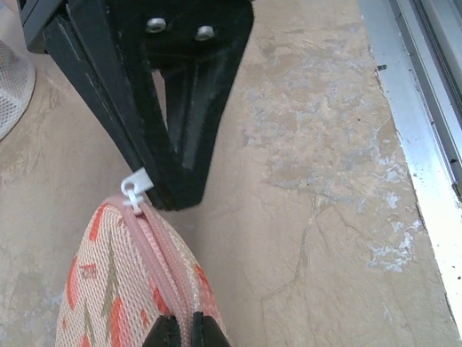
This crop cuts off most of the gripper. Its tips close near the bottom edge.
How far ahead, along the approach direction, is the rail @ x=421, y=158 from the gripper fingers?
Answer:
12.9 centimetres.
To center the gripper on the rail @ x=421, y=158, go left or right?
Answer:
Right.
